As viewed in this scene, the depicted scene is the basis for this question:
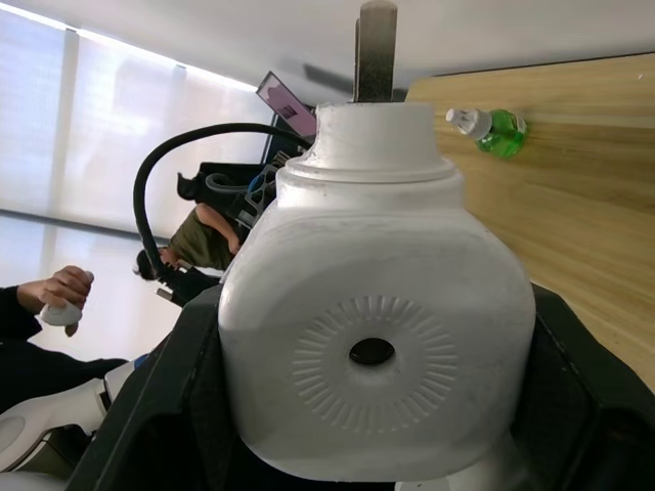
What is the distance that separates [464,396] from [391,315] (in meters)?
0.021

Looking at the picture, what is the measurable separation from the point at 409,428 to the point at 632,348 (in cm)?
27.3

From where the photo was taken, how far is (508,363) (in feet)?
0.228

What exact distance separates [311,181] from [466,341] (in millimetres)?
38

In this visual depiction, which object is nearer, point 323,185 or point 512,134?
point 323,185

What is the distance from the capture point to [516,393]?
7.4 centimetres

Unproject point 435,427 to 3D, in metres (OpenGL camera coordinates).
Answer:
(0.020, -0.034, -0.074)

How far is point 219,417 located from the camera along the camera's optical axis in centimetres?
7.1

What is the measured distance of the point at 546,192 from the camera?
357mm

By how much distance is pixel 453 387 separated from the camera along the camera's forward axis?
0.233 feet

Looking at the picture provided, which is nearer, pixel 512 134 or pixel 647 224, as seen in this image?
pixel 647 224

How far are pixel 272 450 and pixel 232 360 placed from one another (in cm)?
2.0

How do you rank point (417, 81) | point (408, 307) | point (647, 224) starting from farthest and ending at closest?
1. point (417, 81)
2. point (647, 224)
3. point (408, 307)

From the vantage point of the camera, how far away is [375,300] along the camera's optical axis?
66mm

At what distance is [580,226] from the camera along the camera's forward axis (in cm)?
31.8

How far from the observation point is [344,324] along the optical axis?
68mm

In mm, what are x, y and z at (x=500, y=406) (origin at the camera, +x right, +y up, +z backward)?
(32, -30, -73)

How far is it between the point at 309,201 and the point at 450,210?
0.025m

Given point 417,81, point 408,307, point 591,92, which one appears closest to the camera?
point 408,307

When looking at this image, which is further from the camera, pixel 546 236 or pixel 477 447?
pixel 546 236

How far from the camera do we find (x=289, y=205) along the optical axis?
7.5 cm

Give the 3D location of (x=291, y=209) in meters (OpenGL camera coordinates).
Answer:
(-0.006, 0.007, -0.074)
